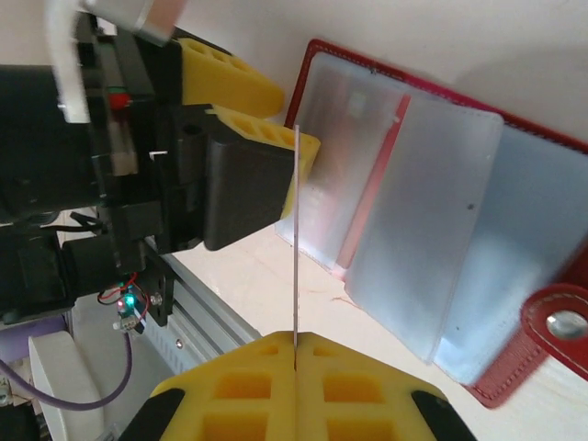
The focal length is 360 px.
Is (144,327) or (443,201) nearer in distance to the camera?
(443,201)

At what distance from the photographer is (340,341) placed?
0.670 ft

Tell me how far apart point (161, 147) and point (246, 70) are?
7.9cm

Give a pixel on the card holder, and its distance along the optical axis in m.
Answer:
(432, 203), 0.144 m

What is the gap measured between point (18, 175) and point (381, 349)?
0.172m

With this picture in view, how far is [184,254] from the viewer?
0.326 m

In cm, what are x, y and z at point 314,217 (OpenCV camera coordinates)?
(1.2, -0.2, 20.0)

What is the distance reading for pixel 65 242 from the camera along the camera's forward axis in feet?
1.197

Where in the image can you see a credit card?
(296, 231)

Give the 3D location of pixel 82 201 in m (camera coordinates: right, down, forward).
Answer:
(-0.081, -0.007, 0.138)

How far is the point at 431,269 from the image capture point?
146mm

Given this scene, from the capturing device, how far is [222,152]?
0.122 meters

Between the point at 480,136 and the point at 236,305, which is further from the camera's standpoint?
the point at 236,305

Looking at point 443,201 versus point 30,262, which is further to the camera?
point 30,262

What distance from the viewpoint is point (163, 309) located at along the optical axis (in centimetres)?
35.8

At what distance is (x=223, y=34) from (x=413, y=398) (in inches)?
9.54

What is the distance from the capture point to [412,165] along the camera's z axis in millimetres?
147

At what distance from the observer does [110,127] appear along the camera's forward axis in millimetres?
119

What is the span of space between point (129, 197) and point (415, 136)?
4.31 inches
